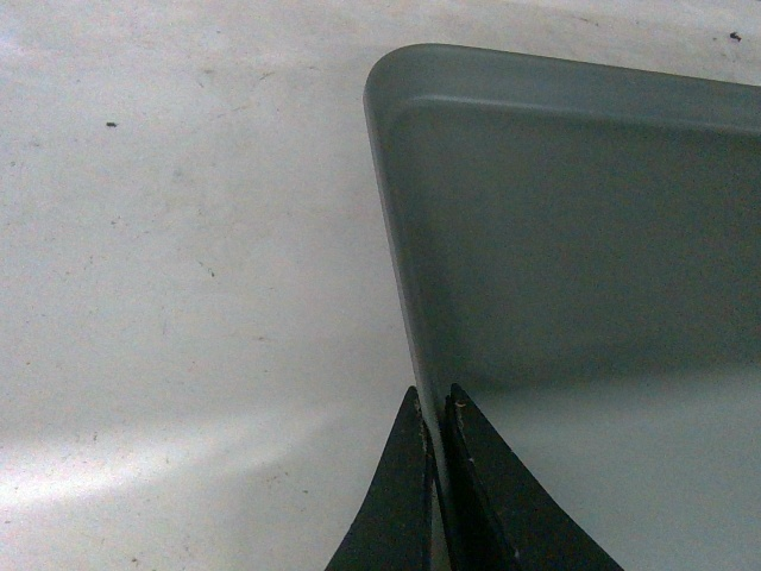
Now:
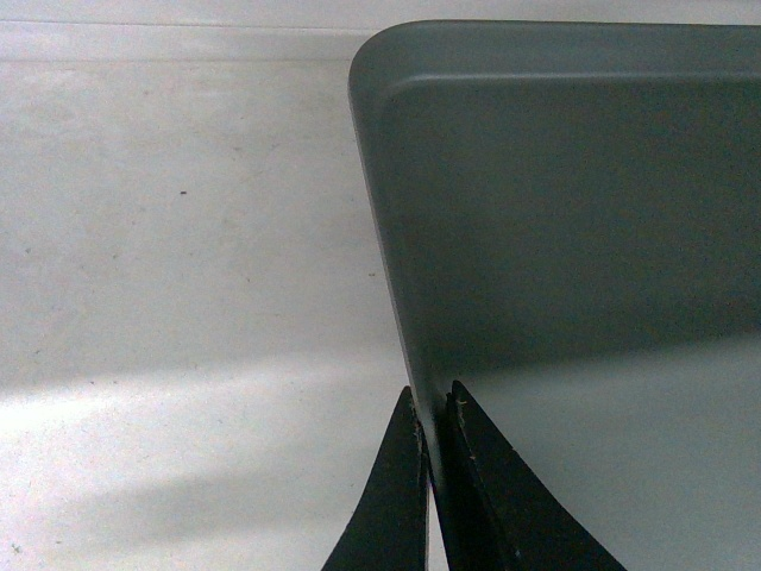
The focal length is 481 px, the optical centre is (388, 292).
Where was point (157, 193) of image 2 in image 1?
[66, 121]
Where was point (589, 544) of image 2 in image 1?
on the gripper
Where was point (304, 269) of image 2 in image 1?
[311, 260]
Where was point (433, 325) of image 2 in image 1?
moved
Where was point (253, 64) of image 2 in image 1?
out of view
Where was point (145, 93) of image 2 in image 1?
out of view
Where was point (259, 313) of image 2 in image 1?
[229, 333]
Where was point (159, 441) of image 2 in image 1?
out of view
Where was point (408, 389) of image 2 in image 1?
on the gripper
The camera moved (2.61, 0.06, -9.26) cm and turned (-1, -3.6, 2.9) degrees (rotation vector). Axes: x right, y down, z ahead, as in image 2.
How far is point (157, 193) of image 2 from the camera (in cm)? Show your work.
Same point in image 1: (66, 121)
Lens distortion: small
Corrected for the turn = (66, 121) rotated by (1, 3.6, -2.9) degrees = (98, 134)
Shift in x = 98 - 157 = -59 px
Pixels from centre = 98 - 388 = -290 px
Depth = (focal length * move right - pixels from centre * move ahead) / shift = (481 * 2.61 - (-290) * (-9.26)) / (-59) = (1255.41 - 2685.4) / (-59) = -1429.99 / (-59) = 24.2 cm
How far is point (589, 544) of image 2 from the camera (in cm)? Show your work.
Same point in image 1: it moves with the camera, so can't triangulate
Depth by eye: about 6.1 cm
